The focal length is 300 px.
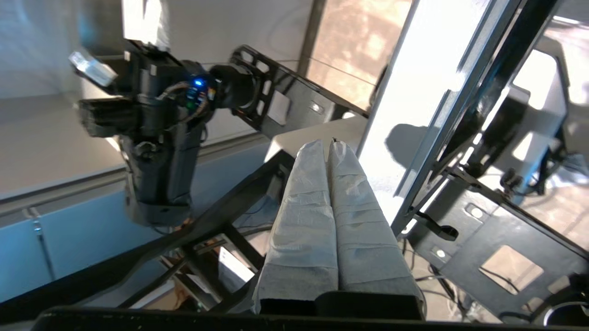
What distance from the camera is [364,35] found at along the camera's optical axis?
43.99 inches

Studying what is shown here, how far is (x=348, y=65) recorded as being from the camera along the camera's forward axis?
46.99 inches

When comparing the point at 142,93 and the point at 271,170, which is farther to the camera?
the point at 142,93

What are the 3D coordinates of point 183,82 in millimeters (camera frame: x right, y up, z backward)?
(-173, 131, -458)

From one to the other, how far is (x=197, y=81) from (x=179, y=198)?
0.263 m

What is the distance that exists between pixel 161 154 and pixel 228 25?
0.543m

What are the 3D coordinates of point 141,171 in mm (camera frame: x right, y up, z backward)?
(-274, -9, -523)

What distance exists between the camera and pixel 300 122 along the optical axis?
1.761 feet

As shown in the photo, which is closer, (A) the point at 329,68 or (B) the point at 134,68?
(B) the point at 134,68

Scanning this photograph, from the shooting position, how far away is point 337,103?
48.7 cm

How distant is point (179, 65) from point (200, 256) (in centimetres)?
31.2

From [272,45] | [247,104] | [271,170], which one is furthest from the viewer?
[272,45]

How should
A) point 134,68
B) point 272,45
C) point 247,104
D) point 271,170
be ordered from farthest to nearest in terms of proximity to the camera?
point 272,45 > point 247,104 > point 134,68 > point 271,170

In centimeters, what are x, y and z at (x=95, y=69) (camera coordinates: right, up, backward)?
(-25.7, 12.5, -37.7)

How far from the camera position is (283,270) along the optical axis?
7.2 centimetres

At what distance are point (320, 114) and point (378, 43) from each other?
0.744 meters

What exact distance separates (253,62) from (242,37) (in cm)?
46.1

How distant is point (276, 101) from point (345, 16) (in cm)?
77.6

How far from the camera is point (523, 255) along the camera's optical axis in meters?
0.379

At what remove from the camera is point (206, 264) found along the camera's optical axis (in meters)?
0.259

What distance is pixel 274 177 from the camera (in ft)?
1.027

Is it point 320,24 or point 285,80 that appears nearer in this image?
point 285,80

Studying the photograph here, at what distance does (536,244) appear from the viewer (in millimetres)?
370
